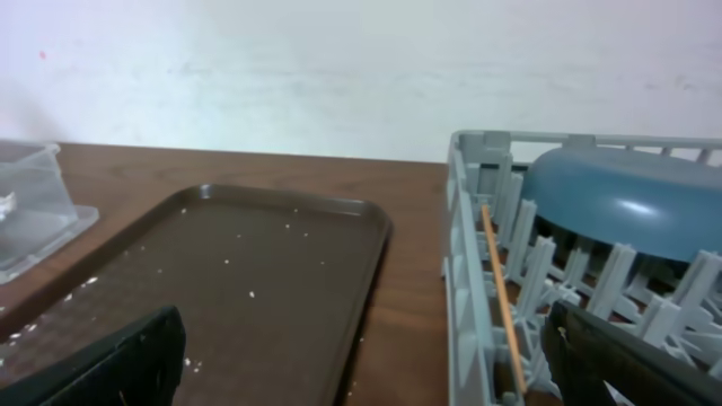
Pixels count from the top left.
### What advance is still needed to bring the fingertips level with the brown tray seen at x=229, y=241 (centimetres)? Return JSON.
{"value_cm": 29.1}

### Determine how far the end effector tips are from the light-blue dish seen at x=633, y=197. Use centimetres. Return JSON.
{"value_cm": 27.9}

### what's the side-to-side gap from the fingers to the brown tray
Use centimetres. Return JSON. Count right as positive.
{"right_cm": -15.0}

